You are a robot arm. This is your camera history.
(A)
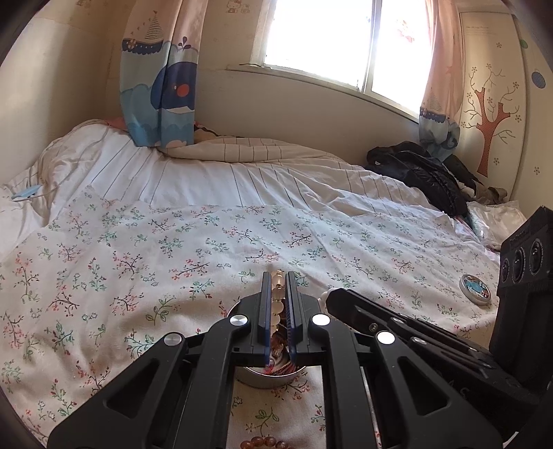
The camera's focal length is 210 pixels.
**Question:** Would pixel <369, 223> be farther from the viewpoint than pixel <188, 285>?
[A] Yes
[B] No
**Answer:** [A]

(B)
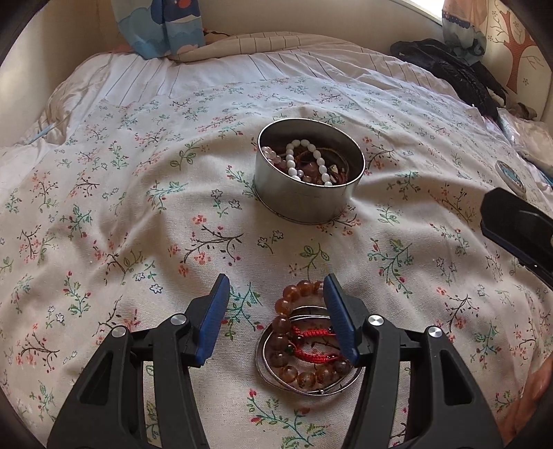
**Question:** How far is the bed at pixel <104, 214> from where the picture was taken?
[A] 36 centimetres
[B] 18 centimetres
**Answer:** [B]

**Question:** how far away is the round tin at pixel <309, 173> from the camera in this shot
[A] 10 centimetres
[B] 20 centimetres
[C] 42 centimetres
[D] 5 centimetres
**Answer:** [B]

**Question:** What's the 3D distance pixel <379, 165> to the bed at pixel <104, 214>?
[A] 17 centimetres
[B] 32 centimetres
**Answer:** [B]

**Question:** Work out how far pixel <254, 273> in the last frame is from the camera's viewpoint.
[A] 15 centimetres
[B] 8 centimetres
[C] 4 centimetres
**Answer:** [A]

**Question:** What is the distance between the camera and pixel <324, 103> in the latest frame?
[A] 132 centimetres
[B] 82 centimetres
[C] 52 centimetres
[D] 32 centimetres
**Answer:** [D]

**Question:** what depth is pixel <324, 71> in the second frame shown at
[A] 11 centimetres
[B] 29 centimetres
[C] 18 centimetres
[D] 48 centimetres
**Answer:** [D]

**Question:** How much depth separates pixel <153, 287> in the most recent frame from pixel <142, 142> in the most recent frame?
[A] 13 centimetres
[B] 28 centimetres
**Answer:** [A]

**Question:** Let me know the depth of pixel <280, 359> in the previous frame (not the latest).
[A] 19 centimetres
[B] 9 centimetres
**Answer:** [A]

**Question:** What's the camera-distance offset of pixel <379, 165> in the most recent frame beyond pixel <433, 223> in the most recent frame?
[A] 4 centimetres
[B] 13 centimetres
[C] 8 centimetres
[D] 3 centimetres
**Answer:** [A]

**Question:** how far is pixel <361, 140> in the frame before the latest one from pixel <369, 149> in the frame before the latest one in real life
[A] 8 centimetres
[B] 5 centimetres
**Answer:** [A]

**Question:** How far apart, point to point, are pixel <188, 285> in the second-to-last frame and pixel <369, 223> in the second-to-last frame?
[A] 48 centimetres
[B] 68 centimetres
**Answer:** [A]

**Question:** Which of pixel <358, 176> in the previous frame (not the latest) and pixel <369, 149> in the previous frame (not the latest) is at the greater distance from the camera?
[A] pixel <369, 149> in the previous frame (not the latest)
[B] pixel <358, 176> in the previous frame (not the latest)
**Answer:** [A]

